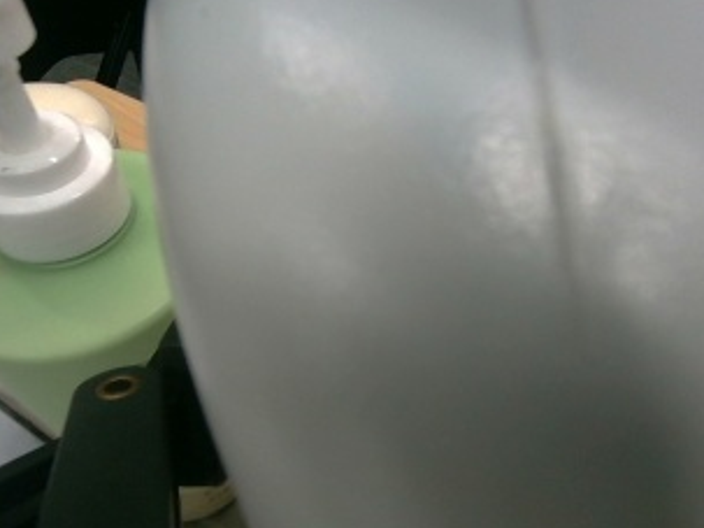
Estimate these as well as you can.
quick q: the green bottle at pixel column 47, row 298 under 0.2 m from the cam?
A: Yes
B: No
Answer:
A
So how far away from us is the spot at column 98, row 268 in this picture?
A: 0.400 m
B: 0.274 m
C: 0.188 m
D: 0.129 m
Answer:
D
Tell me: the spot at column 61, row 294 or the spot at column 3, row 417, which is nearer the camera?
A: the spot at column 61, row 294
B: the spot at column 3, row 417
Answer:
A
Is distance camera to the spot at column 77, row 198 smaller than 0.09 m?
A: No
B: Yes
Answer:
A
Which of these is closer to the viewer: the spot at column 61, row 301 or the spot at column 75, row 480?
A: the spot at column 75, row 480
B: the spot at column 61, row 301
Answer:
A
